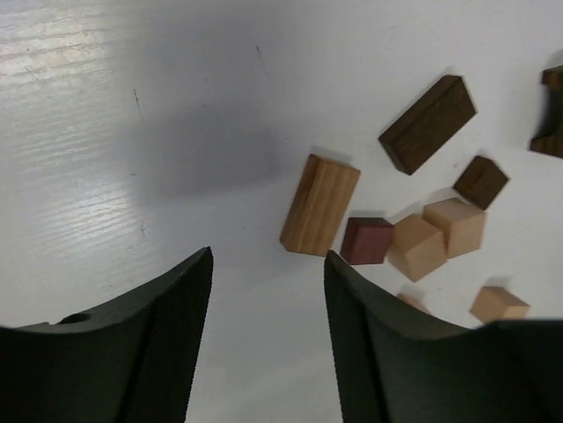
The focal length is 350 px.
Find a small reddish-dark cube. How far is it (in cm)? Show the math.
Pixel: (368, 237)
Opposite edges: (361, 263), (373, 218)
Span in pixels = √((373 − 361)² + (263 − 218)²) = 47 px
Physical span ≈ 3.2 cm
Distance from the camera = focal length × physical span ÷ span in pixels = 350 × 3.2 ÷ 47 = 23.8 cm
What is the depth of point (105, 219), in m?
0.180
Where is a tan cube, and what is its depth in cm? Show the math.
Pixel: (460, 220)
Opposite edges: (449, 199), (467, 252)
Span in pixels = √((467 − 449)² + (252 − 199)²) = 56 px
Physical span ≈ 4.0 cm
Distance from the camera = focal length × physical span ÷ span in pixels = 350 × 4.0 ÷ 56 = 25.0 cm
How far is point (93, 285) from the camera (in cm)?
19.2
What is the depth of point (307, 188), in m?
0.202
